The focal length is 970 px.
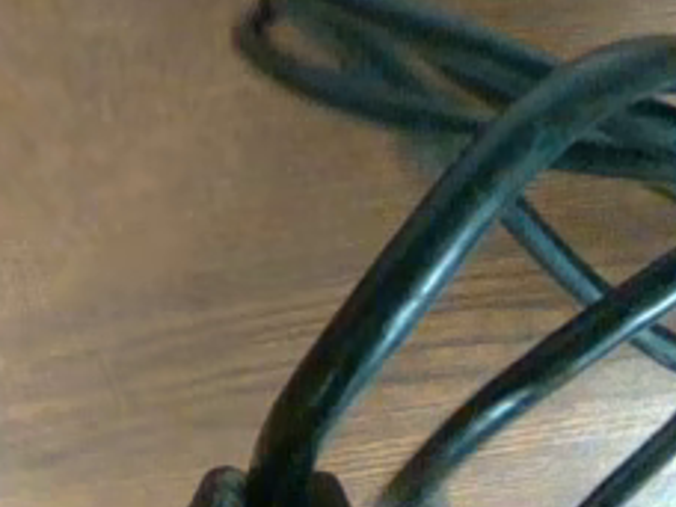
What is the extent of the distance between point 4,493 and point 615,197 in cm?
21.5

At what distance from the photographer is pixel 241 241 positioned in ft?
0.978

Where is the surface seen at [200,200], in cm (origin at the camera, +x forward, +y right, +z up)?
(29.4, -4.3, 1.7)

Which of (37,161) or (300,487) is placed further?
(37,161)

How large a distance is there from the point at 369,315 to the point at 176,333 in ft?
0.718

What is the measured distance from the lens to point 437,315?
1.016 feet

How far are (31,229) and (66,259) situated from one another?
0.046 ft

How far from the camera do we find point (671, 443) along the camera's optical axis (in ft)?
1.067

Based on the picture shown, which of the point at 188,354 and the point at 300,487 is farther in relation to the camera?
the point at 188,354

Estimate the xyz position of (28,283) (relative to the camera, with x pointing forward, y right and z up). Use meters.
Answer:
(0.291, -0.095, -0.009)

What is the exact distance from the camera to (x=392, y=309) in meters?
0.088

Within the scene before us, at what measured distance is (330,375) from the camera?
0.290 feet

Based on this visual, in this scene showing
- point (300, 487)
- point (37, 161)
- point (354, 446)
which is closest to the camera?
point (300, 487)

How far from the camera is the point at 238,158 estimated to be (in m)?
0.294

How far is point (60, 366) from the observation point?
0.973 feet

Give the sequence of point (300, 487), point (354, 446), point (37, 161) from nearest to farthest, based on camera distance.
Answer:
point (300, 487)
point (37, 161)
point (354, 446)

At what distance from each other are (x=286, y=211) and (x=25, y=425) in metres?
0.104

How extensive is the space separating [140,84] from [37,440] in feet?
0.376

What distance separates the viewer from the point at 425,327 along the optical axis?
31.0cm

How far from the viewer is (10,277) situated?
29.0cm

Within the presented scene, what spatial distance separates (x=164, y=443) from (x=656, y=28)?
203 mm

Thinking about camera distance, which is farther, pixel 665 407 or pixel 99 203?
pixel 665 407

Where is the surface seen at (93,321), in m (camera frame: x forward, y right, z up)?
(0.296, -0.076, -0.021)
